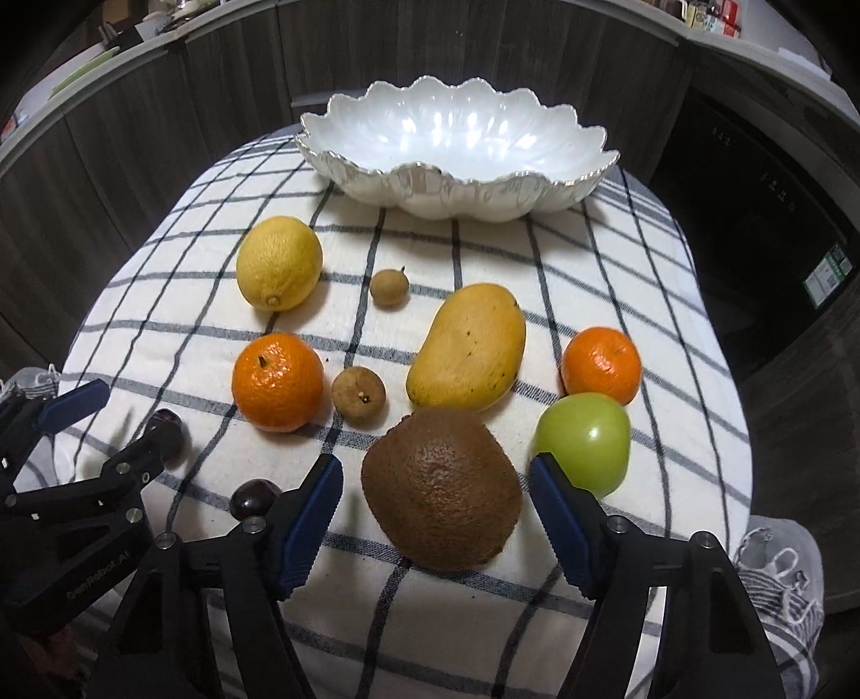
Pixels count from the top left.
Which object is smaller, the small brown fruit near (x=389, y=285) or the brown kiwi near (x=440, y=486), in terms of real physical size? The small brown fruit
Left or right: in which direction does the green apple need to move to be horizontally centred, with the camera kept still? Left
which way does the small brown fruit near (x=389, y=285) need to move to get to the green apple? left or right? Right
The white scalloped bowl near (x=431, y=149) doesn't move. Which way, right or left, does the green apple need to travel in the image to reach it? Left
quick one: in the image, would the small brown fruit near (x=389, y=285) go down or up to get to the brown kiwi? Down
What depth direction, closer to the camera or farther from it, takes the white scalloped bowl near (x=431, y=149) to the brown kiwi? Closer
